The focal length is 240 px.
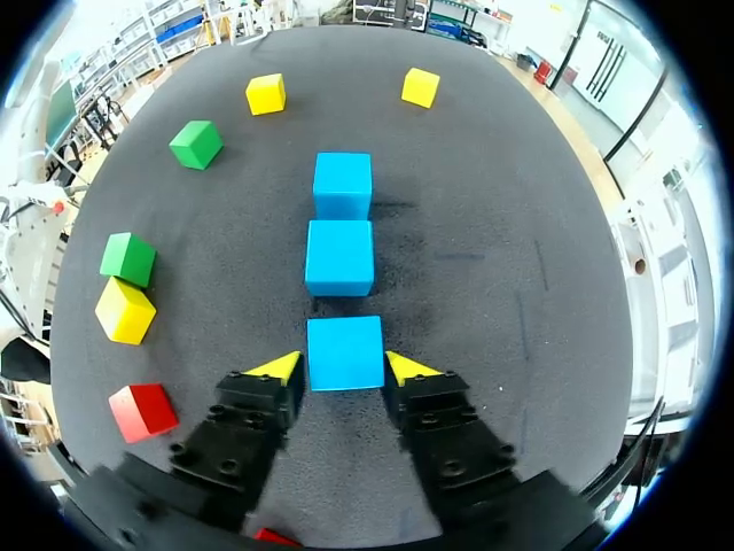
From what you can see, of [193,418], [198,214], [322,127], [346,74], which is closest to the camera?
[193,418]

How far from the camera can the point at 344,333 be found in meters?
0.10

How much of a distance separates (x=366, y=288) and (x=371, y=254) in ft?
0.06

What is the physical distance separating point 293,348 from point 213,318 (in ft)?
0.17

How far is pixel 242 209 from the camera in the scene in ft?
0.48

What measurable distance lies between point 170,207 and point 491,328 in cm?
24.3

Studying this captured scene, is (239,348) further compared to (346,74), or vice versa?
(346,74)

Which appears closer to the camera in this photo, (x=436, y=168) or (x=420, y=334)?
(x=420, y=334)

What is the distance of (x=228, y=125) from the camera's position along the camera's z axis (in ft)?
0.59

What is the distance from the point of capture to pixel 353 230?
0.11 meters

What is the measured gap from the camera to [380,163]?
0.536ft

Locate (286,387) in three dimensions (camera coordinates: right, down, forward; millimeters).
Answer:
(-23, 42, 74)

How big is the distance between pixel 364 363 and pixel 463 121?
23.5 cm

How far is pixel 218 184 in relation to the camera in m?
0.15

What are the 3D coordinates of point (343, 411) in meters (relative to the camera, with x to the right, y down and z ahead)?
(-0.004, 0.074, 0.109)

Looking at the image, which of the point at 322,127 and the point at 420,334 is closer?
the point at 420,334

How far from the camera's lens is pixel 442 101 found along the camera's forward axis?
20.2cm

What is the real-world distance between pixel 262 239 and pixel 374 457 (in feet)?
0.47

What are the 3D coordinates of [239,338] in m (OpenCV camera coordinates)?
(-0.062, 0.039, 0.120)

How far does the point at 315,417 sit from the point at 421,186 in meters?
0.16

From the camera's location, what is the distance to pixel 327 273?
103 mm

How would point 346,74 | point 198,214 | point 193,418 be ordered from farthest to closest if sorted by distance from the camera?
1. point 346,74
2. point 198,214
3. point 193,418

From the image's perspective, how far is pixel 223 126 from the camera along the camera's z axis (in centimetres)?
18.0
